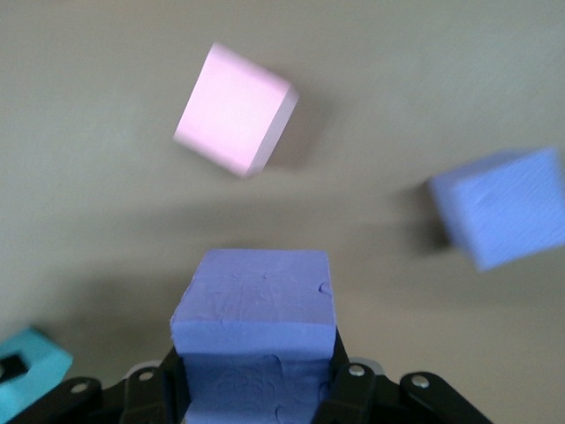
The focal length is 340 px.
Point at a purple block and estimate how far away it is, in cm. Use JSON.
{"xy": [253, 320], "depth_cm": 12.3}
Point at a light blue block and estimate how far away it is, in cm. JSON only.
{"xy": [500, 203], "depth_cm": 20.8}
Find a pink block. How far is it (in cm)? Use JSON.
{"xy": [240, 106], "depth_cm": 22.3}
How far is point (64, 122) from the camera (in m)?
0.308
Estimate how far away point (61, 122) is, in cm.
30.8
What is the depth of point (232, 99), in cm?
22.3
